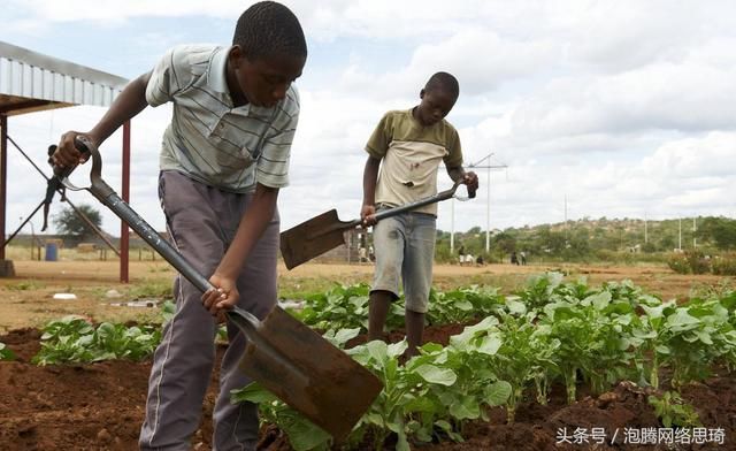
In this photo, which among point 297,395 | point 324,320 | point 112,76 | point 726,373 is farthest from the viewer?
point 112,76

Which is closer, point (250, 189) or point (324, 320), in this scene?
point (250, 189)

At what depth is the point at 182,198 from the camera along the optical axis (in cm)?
287

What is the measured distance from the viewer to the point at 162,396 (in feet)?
9.11

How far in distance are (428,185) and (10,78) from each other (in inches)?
369

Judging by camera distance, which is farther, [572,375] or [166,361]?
[572,375]

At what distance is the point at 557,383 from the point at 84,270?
17.8 m

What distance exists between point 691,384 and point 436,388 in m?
1.66

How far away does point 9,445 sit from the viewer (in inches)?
123

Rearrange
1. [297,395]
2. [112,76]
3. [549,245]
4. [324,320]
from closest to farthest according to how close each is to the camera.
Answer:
[297,395] → [324,320] → [112,76] → [549,245]

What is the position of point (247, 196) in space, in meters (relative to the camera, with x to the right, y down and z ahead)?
(-0.41, -0.10, 3.07)

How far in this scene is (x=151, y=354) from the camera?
4848 mm

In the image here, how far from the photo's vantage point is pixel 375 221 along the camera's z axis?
4.65 m

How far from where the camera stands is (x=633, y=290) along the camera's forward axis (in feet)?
21.6

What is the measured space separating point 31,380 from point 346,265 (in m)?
26.2

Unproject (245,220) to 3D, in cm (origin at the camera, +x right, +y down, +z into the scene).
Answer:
(-39, -2, 284)

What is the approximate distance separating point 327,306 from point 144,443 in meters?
3.07

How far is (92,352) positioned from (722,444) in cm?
307

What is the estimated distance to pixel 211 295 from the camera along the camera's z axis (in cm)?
260

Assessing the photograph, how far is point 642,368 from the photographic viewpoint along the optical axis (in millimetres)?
3861

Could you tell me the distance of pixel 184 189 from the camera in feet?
9.47

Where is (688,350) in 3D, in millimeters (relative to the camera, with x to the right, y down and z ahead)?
(1409, 549, 3961)

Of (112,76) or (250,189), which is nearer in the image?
(250,189)
